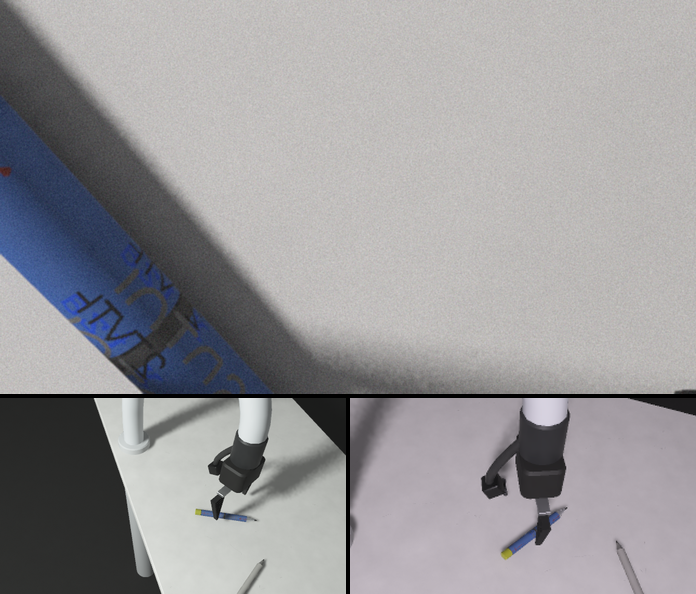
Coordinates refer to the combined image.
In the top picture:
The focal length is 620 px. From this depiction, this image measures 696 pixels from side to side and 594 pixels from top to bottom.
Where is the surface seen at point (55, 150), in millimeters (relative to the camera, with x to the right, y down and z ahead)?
(-44, -7, 94)

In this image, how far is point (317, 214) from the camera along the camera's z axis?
9.7 cm

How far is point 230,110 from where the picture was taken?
0.090 m

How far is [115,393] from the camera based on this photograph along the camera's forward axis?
11.4cm

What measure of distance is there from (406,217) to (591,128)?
0.098 ft

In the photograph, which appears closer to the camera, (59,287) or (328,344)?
(59,287)

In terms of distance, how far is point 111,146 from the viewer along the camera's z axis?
0.093 m

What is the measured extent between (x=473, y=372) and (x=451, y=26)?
2.37 inches

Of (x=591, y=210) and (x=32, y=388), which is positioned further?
(x=32, y=388)

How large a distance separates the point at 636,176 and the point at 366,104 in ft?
0.136

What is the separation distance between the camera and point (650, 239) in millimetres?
96

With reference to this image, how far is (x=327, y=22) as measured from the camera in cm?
8.4

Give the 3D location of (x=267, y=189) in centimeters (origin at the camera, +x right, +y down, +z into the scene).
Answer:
(-1.2, -0.1, 9.5)

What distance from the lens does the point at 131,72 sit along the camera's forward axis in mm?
88

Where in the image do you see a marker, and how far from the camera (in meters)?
(105, 277), 0.088 meters

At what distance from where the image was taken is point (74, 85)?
0.090 m
